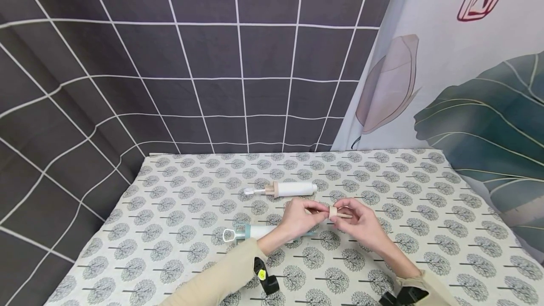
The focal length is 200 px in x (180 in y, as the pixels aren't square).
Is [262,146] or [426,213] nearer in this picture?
[426,213]

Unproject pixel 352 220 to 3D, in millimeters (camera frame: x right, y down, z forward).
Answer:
(185, 167, 441)

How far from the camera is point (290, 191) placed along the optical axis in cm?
55.3

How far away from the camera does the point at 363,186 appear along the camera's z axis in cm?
59.4

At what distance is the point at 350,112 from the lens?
59.9cm

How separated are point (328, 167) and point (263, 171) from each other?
8.44 inches

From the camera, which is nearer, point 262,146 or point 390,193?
point 390,193

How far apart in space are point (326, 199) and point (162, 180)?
0.501 meters

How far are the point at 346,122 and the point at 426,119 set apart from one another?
246mm

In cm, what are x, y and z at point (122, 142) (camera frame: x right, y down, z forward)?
(-45.1, -3.7, 61.1)

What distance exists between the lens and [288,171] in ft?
2.132

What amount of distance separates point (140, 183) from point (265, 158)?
401 millimetres

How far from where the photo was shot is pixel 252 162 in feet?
2.244

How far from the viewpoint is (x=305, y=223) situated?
388mm

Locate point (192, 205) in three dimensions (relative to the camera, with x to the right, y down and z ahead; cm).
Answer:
(-21.5, 16.3, 56.2)

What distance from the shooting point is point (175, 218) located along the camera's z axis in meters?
0.533

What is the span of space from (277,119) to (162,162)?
424mm

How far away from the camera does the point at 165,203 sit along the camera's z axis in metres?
0.566

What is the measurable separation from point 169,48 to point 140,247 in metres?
0.516

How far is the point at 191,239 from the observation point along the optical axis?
48.9 centimetres

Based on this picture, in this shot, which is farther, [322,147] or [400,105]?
[322,147]
